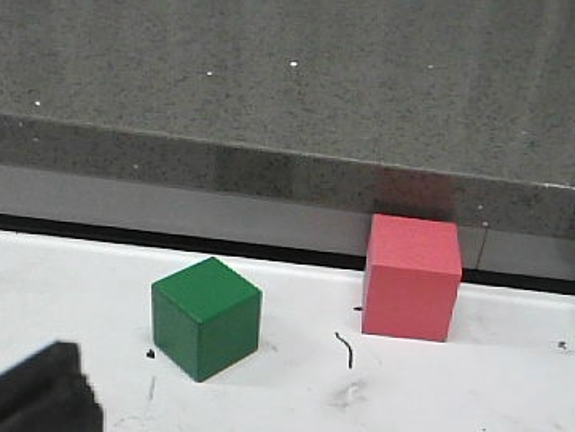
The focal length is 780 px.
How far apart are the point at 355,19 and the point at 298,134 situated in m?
0.257

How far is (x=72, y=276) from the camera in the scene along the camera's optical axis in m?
0.563

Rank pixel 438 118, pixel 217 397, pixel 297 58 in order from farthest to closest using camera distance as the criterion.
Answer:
pixel 297 58 → pixel 438 118 → pixel 217 397

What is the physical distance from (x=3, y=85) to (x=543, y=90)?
1.418ft

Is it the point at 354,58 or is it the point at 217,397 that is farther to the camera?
the point at 354,58

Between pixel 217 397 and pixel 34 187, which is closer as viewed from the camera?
pixel 217 397

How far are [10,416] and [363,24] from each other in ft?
2.358

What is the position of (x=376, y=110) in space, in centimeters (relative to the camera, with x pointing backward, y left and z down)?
(-60.7, -6.9, -8.2)

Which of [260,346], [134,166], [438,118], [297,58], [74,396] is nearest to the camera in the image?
[74,396]

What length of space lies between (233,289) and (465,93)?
286 millimetres

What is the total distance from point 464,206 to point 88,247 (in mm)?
276

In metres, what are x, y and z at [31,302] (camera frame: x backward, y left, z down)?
(-0.539, 0.168, 0.057)

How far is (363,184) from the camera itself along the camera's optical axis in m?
0.549

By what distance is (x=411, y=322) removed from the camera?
0.521 meters

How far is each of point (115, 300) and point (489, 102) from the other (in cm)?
33.3

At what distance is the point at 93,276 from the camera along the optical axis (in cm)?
56.5

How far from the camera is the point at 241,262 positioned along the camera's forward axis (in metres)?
0.589

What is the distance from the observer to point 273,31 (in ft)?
2.390

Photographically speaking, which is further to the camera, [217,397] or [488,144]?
[488,144]

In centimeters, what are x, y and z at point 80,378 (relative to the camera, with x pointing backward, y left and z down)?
(-9.6, 2.4, 1.9)

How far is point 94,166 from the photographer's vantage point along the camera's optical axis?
56.9cm

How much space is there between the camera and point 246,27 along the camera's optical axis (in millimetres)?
726

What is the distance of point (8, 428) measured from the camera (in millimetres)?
82
